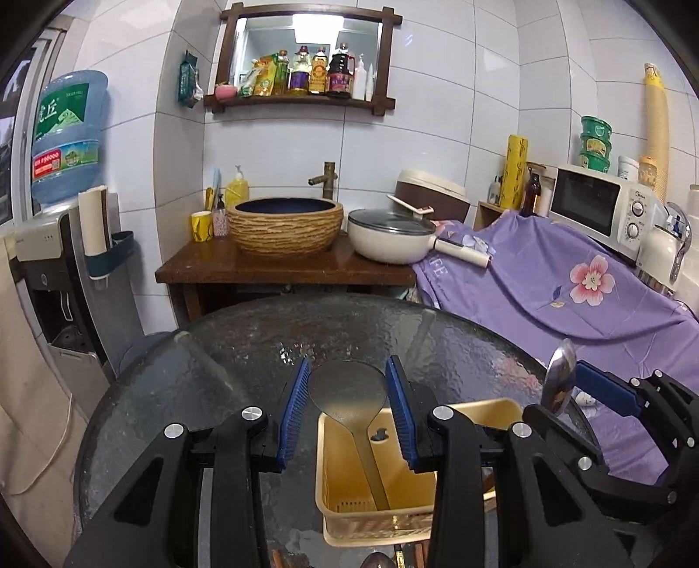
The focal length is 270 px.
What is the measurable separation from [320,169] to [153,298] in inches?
31.87

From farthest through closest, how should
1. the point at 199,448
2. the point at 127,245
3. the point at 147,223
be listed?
the point at 147,223 → the point at 127,245 → the point at 199,448

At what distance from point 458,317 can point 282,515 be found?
51.5 centimetres

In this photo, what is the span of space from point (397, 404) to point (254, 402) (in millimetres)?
296

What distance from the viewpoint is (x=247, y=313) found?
51.4cm

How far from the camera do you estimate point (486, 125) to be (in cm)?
97.6

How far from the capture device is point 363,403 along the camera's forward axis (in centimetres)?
11.1

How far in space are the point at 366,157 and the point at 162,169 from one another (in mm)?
782

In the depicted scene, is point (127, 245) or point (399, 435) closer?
point (399, 435)

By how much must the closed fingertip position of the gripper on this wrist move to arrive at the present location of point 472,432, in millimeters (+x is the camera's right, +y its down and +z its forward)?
(37, 7, -63)

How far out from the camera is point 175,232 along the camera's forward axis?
77.0 centimetres

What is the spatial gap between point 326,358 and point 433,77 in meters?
1.212

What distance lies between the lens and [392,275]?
758 millimetres

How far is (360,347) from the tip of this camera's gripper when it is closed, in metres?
0.331

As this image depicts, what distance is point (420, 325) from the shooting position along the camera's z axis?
1.741 ft

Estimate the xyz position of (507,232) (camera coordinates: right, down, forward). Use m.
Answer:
(0.625, -0.240, 0.904)

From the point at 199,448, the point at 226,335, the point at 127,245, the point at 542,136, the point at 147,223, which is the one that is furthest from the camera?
the point at 542,136

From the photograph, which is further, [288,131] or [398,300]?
[288,131]

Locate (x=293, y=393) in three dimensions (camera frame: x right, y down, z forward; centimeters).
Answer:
(-2.0, 3.6, 9.3)

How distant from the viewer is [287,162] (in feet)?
3.214

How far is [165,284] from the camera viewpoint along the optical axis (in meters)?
0.731

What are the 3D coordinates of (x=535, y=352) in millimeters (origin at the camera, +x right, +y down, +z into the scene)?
(510, 160, 591)

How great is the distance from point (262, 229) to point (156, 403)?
520mm

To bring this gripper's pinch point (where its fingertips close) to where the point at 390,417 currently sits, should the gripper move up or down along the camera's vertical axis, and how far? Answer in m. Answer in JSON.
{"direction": "down", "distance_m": 0.045}

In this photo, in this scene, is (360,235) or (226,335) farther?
(360,235)

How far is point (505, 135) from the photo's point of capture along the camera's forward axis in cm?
100.3

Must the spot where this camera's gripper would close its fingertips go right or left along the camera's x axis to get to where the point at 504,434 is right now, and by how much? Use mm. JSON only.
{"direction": "right", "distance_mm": 50}
